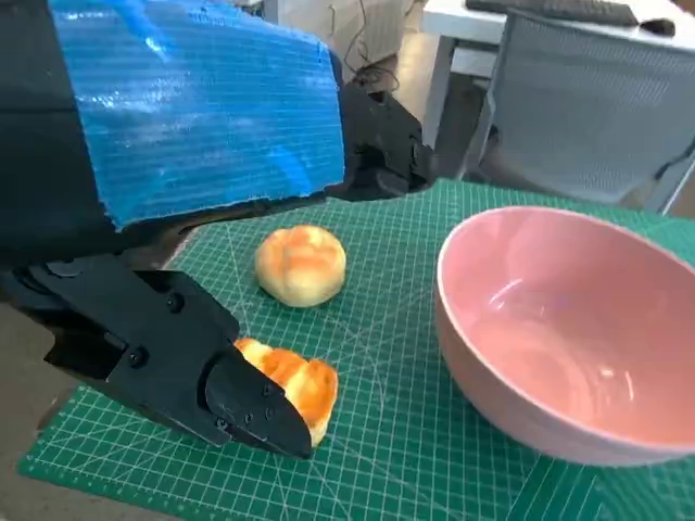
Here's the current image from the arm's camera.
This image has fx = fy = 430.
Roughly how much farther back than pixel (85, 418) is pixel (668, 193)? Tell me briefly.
That's about 702 millimetres.
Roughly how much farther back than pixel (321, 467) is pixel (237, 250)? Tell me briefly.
That's about 147 millimetres.
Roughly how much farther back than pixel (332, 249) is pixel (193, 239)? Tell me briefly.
That's about 58 millimetres.
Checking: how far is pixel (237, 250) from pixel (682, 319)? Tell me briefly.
I get 364 millimetres.
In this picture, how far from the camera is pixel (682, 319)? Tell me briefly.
Estimated at 292 millimetres.
